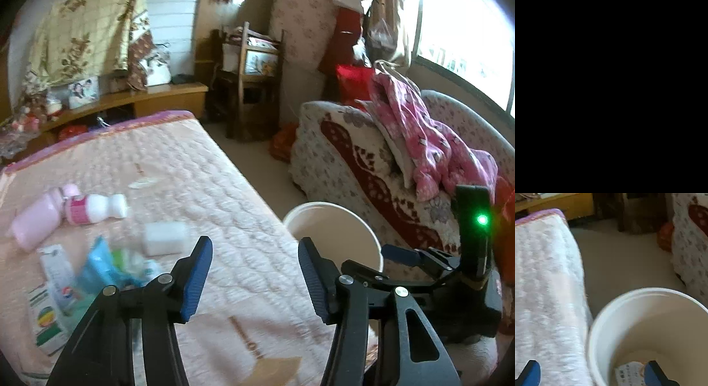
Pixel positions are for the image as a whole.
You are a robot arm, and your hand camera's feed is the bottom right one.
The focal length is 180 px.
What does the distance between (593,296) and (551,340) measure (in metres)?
0.724

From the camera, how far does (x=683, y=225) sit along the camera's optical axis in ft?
2.365

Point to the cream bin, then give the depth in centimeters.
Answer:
(656, 315), 42.0 centimeters

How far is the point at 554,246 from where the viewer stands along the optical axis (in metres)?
0.402

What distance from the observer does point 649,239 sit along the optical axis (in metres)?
1.322

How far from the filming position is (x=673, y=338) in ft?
1.453

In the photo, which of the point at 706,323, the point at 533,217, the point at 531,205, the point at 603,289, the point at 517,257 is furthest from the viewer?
the point at 531,205

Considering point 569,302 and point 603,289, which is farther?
point 603,289

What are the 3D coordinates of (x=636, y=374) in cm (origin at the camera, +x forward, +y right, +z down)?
(45.2, 7.4, 23.5)

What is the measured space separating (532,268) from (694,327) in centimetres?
37.8

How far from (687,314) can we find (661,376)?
31.9 centimetres

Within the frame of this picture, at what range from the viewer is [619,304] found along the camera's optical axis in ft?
1.187

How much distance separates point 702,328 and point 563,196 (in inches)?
52.78

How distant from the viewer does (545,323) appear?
0.231m

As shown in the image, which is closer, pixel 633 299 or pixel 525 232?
pixel 633 299

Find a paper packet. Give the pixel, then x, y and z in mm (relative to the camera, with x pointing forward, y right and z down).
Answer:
(629, 377), at (456, 57, 245)

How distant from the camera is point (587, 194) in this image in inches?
50.30

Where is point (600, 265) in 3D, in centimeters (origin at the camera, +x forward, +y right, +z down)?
(112.4, -6.9, -15.2)

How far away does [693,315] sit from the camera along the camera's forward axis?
0.361 m
